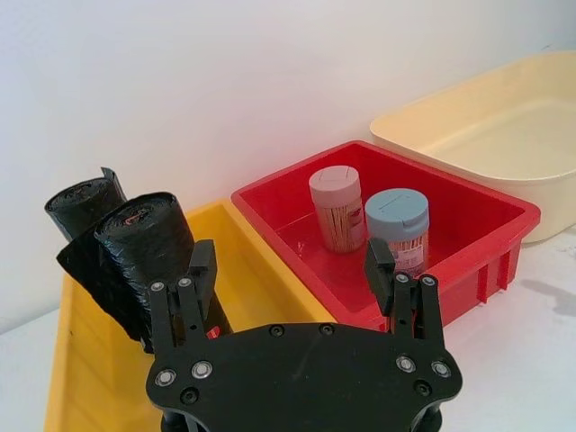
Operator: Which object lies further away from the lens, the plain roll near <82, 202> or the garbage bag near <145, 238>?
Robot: That's the plain roll.
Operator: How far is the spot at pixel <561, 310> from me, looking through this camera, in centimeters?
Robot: The spot at pixel <561, 310> sits about 30 cm away.
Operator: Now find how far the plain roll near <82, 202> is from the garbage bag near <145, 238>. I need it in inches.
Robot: ~4 in
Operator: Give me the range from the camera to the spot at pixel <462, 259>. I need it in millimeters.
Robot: I'd estimate 269 mm.
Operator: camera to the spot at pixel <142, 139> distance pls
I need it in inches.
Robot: Approximately 16 in.
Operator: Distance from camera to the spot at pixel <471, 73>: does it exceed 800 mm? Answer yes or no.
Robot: No.
